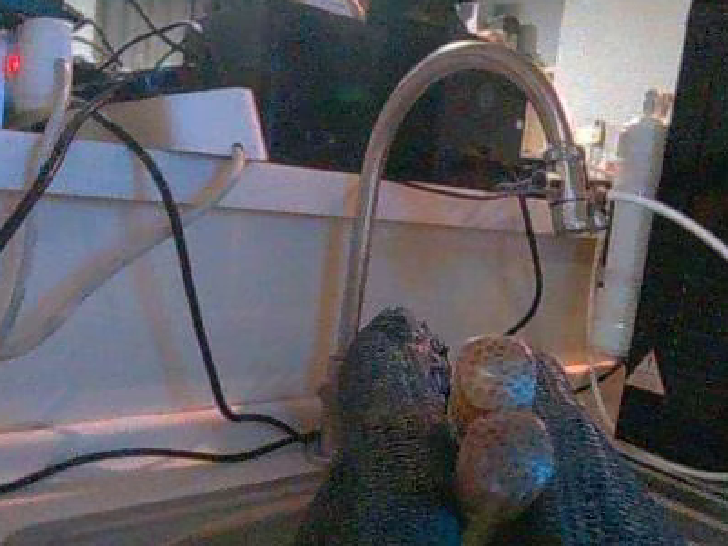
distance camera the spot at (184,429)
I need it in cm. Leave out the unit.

56.7

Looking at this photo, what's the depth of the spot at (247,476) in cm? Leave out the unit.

56.3

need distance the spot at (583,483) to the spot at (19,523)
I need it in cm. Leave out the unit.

47.2

